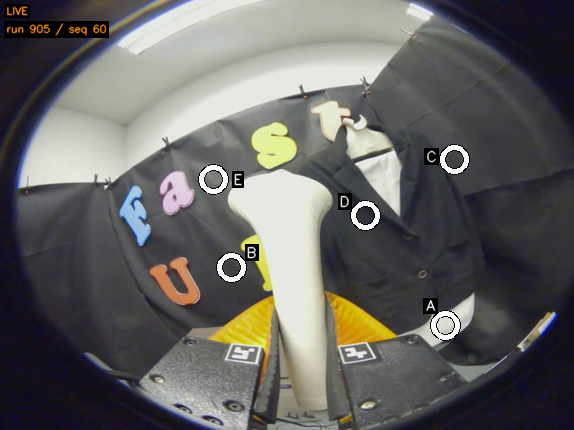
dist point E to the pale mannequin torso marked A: 1.09m
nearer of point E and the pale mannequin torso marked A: the pale mannequin torso marked A
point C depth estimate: 0.47m
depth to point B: 0.78m
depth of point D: 0.41m
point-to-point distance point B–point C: 1.02m
